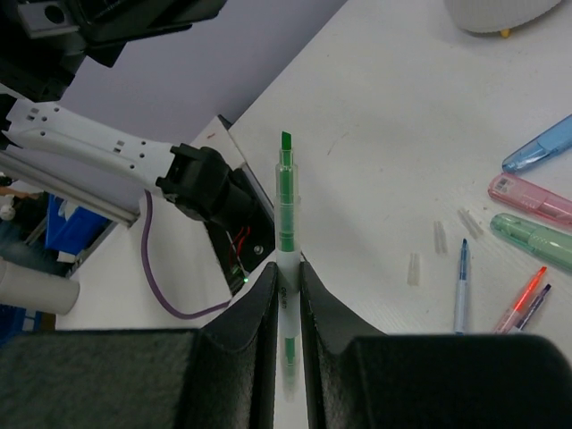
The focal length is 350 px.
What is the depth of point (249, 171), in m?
0.609
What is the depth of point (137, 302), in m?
0.645
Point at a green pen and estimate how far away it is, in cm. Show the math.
Location: (549, 245)
Endpoints: (528, 252), (539, 224)
Span in the image = sqrt((539 - 528)^2 + (252 - 224)^2) = 30 px
Real span ≈ 2.7 cm
Distance = focal length * real span / span in the image = 350 * 2.7 / 30 = 31.5 cm
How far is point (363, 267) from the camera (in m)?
0.403
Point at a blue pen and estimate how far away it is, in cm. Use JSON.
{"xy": [555, 140], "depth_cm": 32.3}
